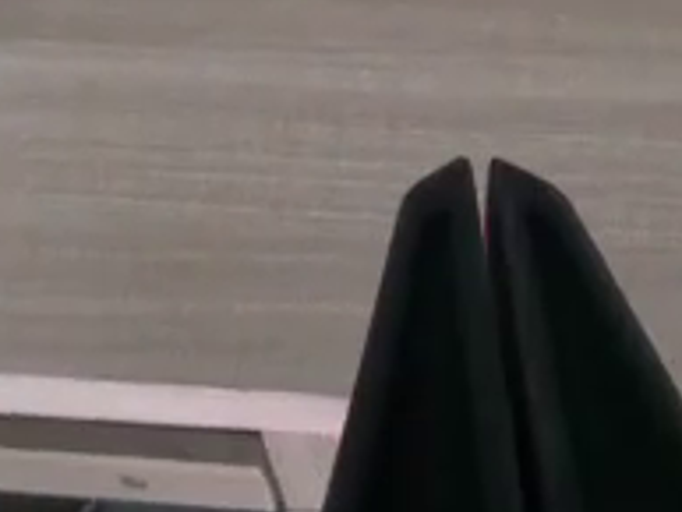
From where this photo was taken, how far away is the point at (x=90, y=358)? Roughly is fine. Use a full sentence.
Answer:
In camera coordinates, the point at (x=90, y=358) has a depth of 370mm.
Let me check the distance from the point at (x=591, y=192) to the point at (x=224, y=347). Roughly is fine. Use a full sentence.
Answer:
The straight-line distance between the point at (x=591, y=192) and the point at (x=224, y=347) is 137mm.
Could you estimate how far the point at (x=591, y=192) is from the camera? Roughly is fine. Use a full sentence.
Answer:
Relative to the camera, the point at (x=591, y=192) sits at a depth of 395mm.
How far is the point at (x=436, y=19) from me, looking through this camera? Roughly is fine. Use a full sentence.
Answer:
The depth of the point at (x=436, y=19) is 440mm.
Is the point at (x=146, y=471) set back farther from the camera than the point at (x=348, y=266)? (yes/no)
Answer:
yes
